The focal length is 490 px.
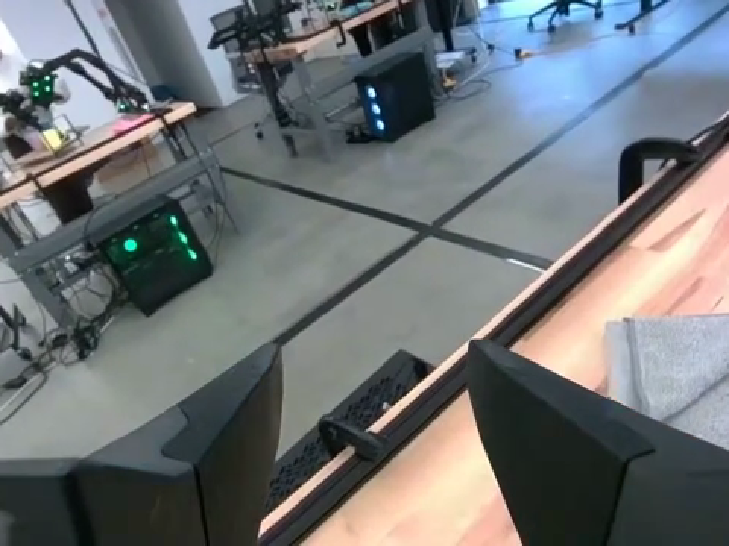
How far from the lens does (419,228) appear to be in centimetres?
248.0

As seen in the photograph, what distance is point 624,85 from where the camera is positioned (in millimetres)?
3200

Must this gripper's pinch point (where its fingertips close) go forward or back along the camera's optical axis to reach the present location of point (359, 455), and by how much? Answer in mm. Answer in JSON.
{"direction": "forward", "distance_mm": 355}

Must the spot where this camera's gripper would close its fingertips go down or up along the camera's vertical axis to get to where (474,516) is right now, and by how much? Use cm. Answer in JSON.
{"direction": "down", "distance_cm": 17.7}

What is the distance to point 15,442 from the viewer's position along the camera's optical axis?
2006 millimetres

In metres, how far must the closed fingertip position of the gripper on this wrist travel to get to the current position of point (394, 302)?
1.948

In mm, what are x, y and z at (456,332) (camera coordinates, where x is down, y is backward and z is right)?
(216, -1796, 325)

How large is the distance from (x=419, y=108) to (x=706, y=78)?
1679mm

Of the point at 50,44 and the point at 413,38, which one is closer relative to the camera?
the point at 413,38

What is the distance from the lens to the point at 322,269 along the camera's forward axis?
2.420 m

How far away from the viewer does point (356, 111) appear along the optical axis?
3714 millimetres

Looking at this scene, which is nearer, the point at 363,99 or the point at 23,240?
the point at 23,240

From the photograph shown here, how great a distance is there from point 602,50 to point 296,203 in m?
2.636

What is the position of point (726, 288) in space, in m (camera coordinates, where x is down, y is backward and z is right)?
(0.016, -0.528, 0.368)

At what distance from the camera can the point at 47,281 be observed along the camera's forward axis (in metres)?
2.442

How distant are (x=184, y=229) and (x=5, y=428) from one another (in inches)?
49.82

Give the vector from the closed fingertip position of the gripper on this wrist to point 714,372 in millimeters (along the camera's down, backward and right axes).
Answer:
(64, -322, 291)

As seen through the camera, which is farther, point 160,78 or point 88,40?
point 160,78

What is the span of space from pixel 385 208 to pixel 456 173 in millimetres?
468

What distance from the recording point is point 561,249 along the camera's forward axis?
203.0cm

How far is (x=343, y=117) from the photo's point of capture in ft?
12.206

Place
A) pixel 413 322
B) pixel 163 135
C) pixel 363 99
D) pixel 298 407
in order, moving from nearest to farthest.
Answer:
pixel 298 407
pixel 413 322
pixel 163 135
pixel 363 99

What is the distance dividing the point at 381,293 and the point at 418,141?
165.9 centimetres

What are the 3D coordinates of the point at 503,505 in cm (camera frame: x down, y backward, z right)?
(18.9, -40.4, 11.2)

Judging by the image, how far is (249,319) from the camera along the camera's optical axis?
2.255m

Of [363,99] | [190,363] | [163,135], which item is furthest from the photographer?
[363,99]

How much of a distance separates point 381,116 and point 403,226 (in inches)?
49.03
